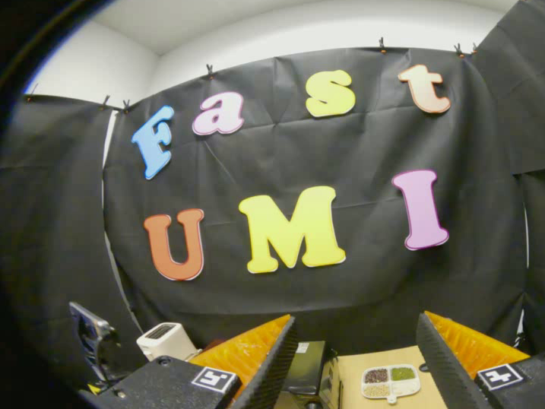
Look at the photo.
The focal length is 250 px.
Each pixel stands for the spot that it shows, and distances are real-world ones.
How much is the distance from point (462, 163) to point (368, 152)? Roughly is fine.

Point (462, 163) and point (368, 152) are 362 millimetres apart.

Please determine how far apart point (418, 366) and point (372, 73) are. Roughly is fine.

Measured point to point, point (418, 366) and point (372, 73) are 1242 millimetres apart.

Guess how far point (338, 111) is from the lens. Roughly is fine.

Looking through the camera, point (338, 111) is about 846 millimetres away.

